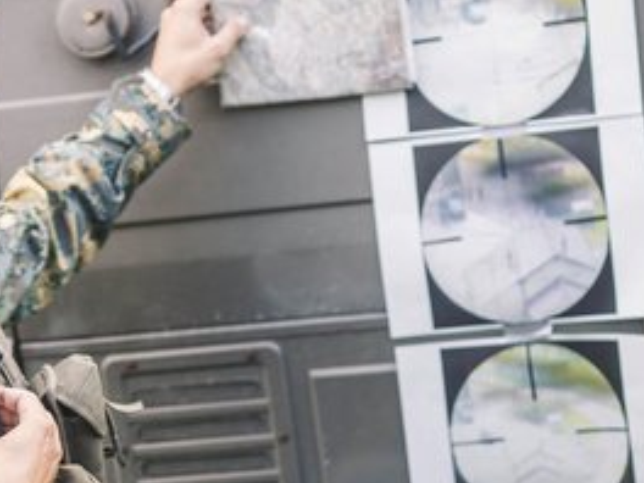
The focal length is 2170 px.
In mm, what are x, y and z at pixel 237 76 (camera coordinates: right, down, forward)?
(-122, -239, 3156)

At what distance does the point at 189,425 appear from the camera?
3.25 meters

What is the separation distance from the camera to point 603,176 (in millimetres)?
3058

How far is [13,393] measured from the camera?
2511mm

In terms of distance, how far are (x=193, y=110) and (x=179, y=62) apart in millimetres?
119

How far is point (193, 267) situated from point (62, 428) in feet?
1.86

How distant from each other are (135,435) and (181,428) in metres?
0.07

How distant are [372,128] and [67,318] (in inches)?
21.8

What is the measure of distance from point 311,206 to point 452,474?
0.44 m

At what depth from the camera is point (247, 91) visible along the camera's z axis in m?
3.16

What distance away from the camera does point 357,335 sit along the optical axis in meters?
3.16

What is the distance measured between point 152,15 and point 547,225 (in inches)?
25.9

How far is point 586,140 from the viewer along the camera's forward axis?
3058 millimetres

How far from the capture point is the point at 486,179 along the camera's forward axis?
3.11m

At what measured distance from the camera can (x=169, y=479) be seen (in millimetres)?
3262

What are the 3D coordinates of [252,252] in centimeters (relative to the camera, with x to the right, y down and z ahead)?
(-10, 2, 319)

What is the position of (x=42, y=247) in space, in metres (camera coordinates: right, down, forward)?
(-0.39, 0.01, 3.01)

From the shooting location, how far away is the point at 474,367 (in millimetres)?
3127
